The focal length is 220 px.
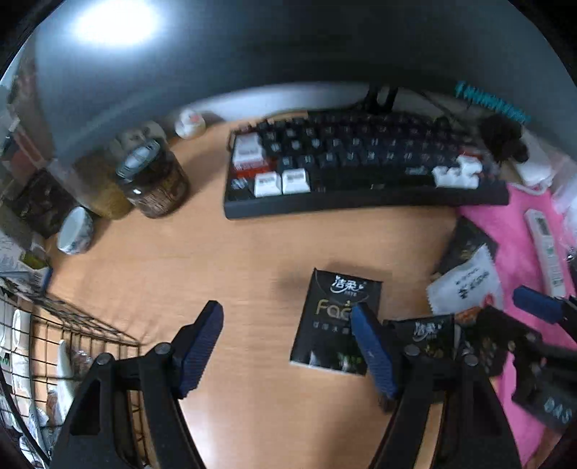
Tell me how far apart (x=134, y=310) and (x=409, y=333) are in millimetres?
220

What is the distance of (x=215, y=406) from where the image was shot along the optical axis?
4.90 inches

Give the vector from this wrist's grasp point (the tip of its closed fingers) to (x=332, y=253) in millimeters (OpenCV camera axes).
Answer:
(37, -28, 39)

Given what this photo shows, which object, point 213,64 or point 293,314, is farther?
point 293,314

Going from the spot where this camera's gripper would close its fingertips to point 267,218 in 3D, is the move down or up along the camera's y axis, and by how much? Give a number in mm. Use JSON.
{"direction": "up", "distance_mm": 57}

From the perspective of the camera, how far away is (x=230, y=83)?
7.4 cm

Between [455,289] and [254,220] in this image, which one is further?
[254,220]

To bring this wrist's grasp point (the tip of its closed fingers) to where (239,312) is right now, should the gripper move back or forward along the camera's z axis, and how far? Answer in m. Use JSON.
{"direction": "forward", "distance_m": 0.026}

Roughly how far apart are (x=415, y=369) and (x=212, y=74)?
0.464ft

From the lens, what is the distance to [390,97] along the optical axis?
0.710 feet

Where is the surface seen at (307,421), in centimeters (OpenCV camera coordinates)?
(1.5, 11.9, 11.5)

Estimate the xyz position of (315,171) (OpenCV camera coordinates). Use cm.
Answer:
(2.5, -6.0, 17.7)

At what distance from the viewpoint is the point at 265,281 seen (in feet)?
0.542

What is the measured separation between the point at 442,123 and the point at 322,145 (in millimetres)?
160

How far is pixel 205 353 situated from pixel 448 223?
0.711ft

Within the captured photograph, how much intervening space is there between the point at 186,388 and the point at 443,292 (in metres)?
0.159

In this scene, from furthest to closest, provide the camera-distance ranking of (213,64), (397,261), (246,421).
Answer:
(397,261), (246,421), (213,64)

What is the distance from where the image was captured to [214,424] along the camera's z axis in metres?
0.117

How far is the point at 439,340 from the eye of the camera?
0.102 metres

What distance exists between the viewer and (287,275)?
0.543 feet

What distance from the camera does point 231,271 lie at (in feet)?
0.566

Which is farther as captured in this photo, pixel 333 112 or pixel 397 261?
pixel 333 112

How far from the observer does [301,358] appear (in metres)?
0.120

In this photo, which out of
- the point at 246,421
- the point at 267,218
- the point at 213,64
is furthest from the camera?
the point at 267,218

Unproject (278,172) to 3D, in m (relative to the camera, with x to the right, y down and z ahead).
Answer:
(-0.006, -0.061, 0.182)

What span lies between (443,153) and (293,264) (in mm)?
187

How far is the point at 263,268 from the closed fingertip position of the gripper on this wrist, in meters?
0.046
